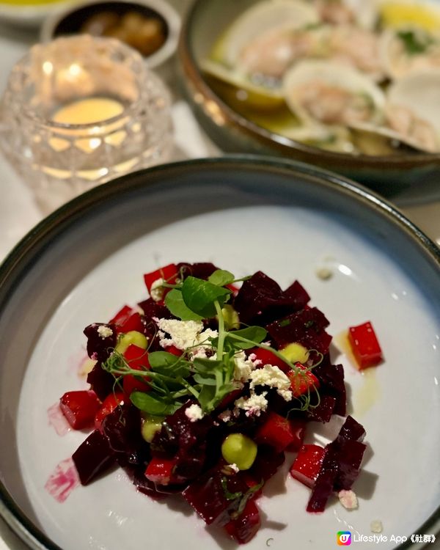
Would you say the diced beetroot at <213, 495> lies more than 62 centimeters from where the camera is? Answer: no
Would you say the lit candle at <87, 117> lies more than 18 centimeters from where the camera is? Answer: yes
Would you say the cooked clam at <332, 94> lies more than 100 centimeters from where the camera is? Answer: no
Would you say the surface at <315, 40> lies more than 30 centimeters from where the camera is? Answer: yes
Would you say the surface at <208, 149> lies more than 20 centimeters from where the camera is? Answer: yes
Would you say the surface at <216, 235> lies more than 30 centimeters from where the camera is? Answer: yes
